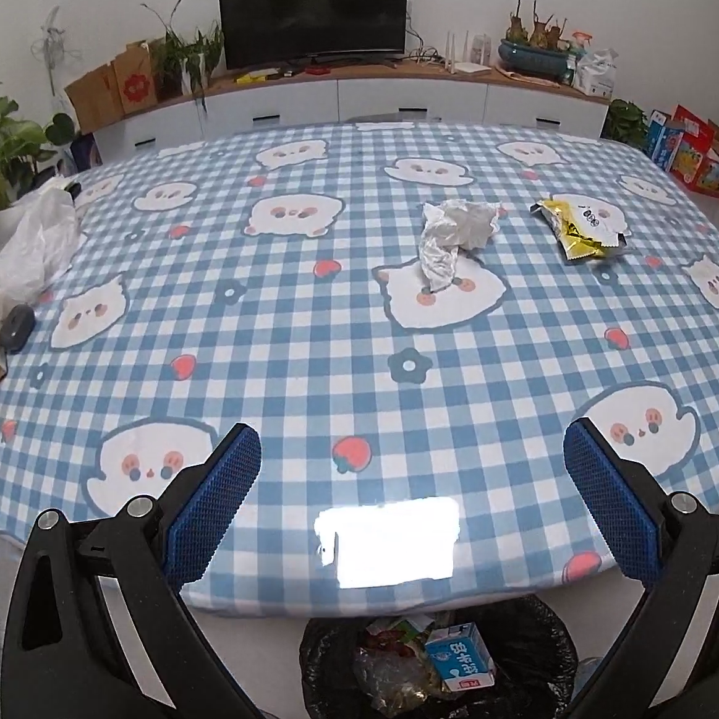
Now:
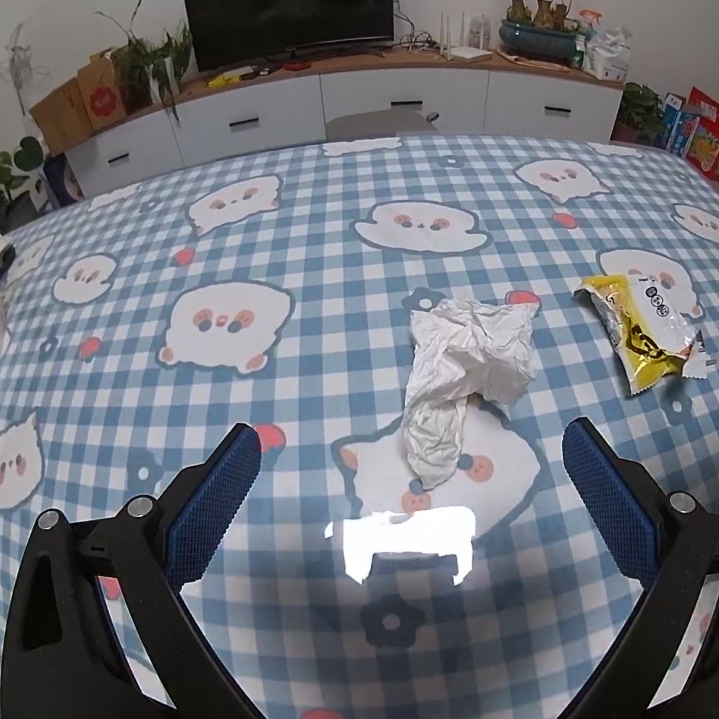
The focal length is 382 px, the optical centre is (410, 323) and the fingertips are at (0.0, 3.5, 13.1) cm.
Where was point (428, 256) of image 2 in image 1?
[434, 187]
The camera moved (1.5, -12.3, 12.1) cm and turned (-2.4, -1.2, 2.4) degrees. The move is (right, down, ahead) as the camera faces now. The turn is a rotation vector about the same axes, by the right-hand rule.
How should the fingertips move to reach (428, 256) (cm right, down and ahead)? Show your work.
In image 1: (434, 187)
Lens distortion: too large to triangulate
Estimated depth ~ 28.4 cm
Right of the camera = (x - centre x) * depth / focal length = (428 - 410) * 28.4 / 382 = 1.3 cm
Down from the camera = (y - centre y) * depth / focal length = (256 - 323) * 28.4 / 382 = -5.0 cm
Offset = (right, down, depth) - fingertips = (1.3, -5.0, 28.4) - (0.0, 3.5, 13.1) = (1.3, -8.5, 15.3) cm
Would the fingertips close on that exact spot? no
